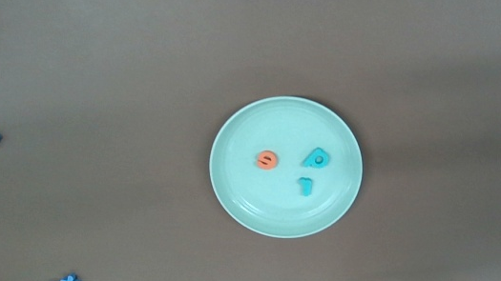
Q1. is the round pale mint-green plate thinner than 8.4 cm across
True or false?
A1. False.

